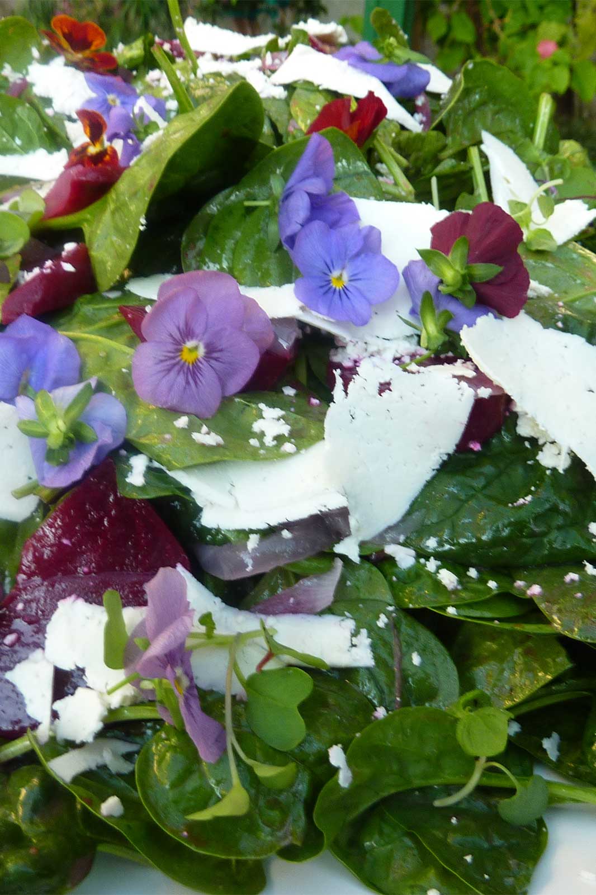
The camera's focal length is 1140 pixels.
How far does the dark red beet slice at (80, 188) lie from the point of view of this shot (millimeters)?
291 millimeters
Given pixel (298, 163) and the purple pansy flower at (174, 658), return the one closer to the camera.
the purple pansy flower at (174, 658)
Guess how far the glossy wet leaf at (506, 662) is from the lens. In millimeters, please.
259 millimeters
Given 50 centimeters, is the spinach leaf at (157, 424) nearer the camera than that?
yes
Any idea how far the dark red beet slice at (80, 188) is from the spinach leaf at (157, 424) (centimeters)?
8 centimeters
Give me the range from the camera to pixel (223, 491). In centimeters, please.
25 centimeters
